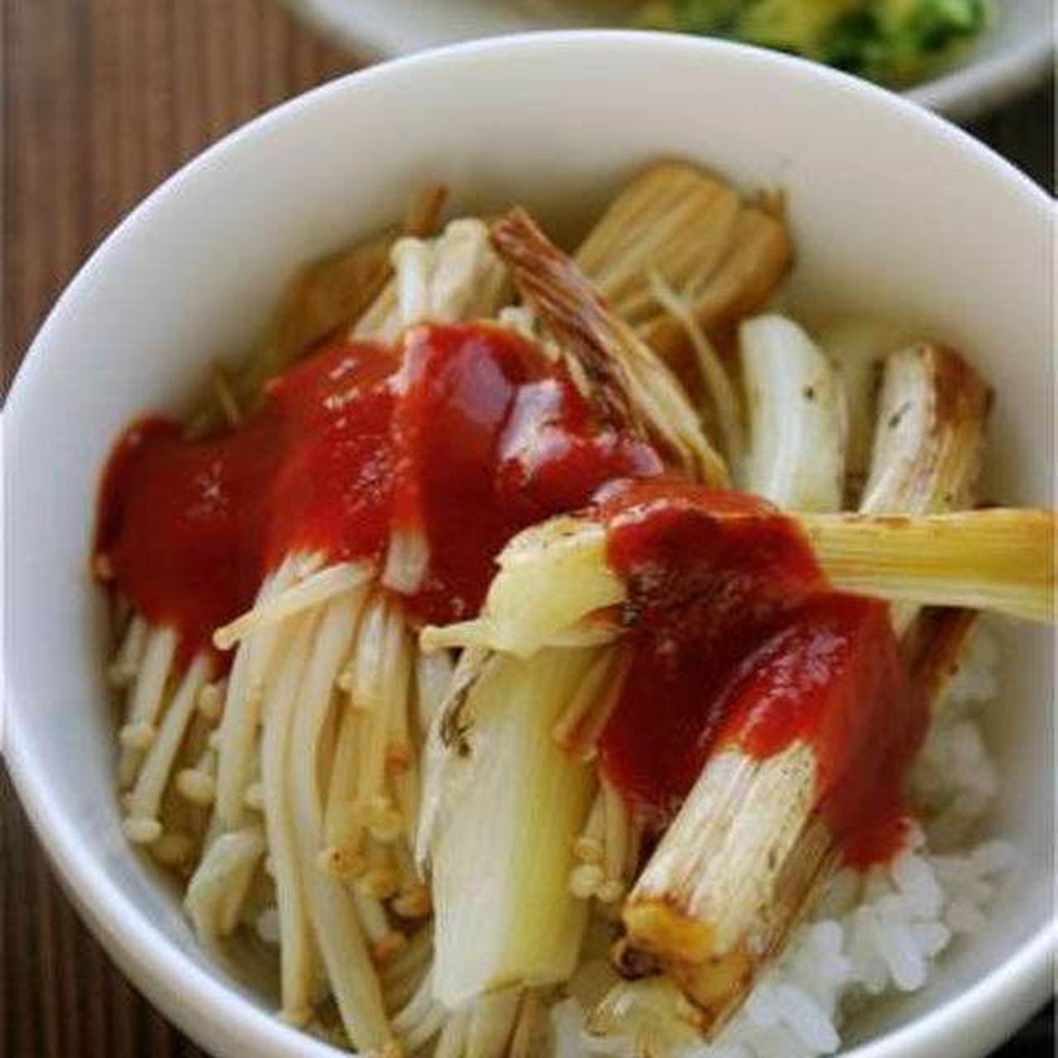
The estimated depth of the charred onion piece at x=605, y=347 from the camera is 41cm.
The estimated depth of the red sauce at x=480, y=490 from the camera is 40cm.
The estimated depth of point x=442, y=219 from the camera is 44cm.
The estimated depth of point x=959, y=172 from the camera is 42cm.
The estimated depth of point x=825, y=584 from the camera is 39cm.
